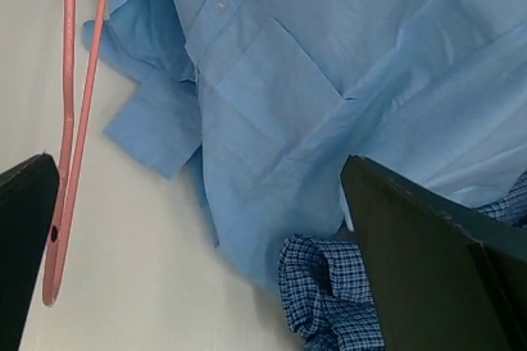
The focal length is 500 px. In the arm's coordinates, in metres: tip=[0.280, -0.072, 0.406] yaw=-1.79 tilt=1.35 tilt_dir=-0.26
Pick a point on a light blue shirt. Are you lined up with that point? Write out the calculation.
Light blue shirt: pixel (399, 4)
Where the gripper would land if lowered straight down: (138, 305)
Error right in the picture ≈ 0.147 m
Error up in the picture ≈ 0.163 m
Picture right, in the arm's axes = (cos(yaw), sin(yaw)) = (cos(-1.79), sin(-1.79)) = (-0.217, -0.976)
Picture up, in the arm's axes = (-sin(yaw), cos(yaw)) = (0.976, -0.217)
Move = error right * picture right + error up * picture up = 0.147 * (-0.217, -0.976) + 0.163 * (0.976, -0.217) = (0.127, -0.179) m
New position = tip + move = (0.280, -0.072) + (0.127, -0.179) = (0.407, -0.251) m
Length of the move = sqrt(0.127^2 + (-0.179)^2) = 0.219 m
Lined up (within 0.02 m)? 0.219 >= 0.02, so no
